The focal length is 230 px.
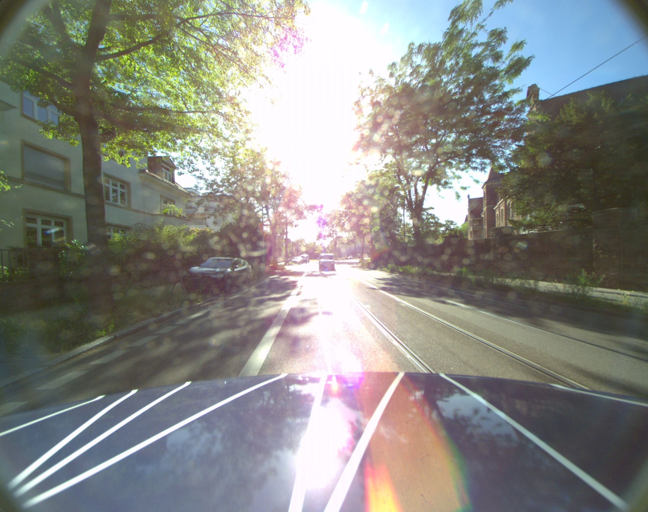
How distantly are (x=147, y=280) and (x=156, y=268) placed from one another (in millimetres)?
1828

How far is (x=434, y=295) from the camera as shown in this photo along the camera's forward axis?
9.34 m

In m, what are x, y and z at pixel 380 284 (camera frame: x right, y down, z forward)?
(3.08, 1.47, 12.74)

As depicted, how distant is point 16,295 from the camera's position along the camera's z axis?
6.28 meters

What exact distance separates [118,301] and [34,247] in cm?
1340

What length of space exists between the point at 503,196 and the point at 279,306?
17047mm

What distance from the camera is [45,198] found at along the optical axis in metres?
11.3

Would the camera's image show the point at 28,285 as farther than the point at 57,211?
No

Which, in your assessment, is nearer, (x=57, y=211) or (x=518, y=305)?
(x=518, y=305)

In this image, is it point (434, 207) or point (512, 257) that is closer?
point (512, 257)

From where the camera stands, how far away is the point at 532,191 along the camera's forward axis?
13046mm

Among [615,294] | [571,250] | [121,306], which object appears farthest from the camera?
[571,250]

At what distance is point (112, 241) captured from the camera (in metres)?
13.6

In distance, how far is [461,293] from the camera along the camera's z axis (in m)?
9.74

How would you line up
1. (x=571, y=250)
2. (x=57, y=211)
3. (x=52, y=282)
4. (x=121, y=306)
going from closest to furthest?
(x=121, y=306) < (x=52, y=282) < (x=571, y=250) < (x=57, y=211)

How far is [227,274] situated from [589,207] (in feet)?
66.2

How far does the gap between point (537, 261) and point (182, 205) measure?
27663mm

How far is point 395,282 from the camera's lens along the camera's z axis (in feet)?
45.3

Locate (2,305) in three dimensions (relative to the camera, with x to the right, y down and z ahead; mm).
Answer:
(-8500, 1246, 6001)

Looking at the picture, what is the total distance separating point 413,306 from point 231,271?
814 cm

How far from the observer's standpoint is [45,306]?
696 centimetres

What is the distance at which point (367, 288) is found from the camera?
11.5 metres

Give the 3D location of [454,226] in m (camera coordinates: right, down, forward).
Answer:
(42.38, -10.60, 74.71)
